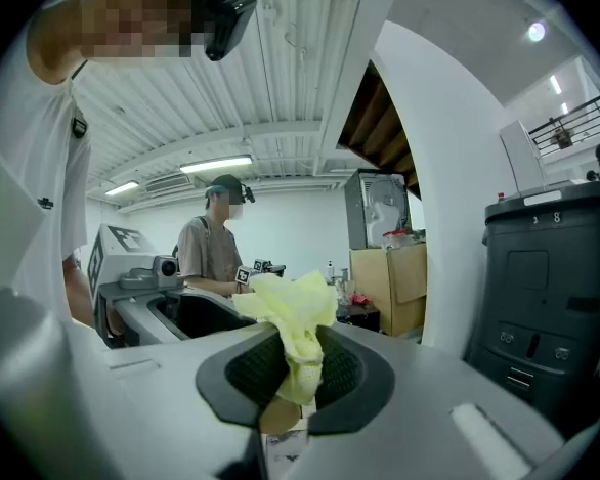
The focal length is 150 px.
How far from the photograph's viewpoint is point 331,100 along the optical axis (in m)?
1.243

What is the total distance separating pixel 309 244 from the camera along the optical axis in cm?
346.9

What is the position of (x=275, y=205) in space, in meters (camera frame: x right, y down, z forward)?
(-0.560, -0.812, 3.519)

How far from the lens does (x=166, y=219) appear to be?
329.4 centimetres

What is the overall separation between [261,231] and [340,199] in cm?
200.2

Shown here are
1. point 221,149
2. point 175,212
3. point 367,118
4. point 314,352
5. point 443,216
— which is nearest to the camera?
point 314,352

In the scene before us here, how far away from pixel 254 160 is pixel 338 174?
1.651 m

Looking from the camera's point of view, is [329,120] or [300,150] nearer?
[329,120]

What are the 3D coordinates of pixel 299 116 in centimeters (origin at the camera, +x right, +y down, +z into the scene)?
(-1.1, -165.0, 173.6)

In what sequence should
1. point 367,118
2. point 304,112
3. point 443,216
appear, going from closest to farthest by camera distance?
point 443,216
point 367,118
point 304,112

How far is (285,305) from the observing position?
93 millimetres

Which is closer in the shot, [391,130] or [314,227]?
[391,130]

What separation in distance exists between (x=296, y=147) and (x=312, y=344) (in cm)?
287.2

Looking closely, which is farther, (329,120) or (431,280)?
(329,120)

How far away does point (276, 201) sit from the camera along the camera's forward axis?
138.82 inches

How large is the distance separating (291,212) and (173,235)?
3.047 metres

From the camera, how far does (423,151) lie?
0.567 meters

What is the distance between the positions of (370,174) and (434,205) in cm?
107.3

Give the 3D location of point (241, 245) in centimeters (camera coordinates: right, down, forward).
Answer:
(-137.1, 11.7, 346.1)

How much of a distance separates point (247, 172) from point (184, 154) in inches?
52.41

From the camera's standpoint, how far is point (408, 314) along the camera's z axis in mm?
652

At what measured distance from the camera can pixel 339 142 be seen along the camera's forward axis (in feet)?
6.800

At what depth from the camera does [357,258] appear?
1049 mm
